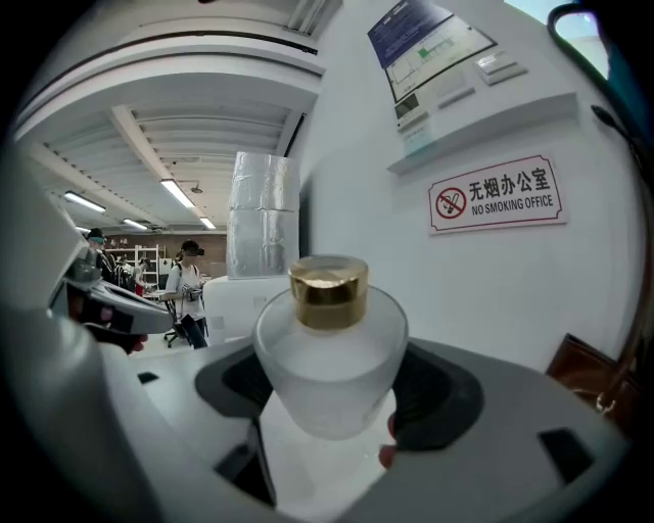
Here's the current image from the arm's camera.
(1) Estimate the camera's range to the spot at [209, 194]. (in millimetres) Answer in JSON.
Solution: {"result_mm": 2723}
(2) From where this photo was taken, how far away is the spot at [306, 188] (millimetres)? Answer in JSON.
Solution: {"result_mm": 973}
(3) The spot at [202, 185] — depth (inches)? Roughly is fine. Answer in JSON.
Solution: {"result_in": 92}
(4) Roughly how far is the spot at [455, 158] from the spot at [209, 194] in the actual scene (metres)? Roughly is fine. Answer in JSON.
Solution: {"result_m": 4.03}
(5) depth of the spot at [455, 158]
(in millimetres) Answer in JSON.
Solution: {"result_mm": 229}
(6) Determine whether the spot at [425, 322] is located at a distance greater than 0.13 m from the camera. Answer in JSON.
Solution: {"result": true}
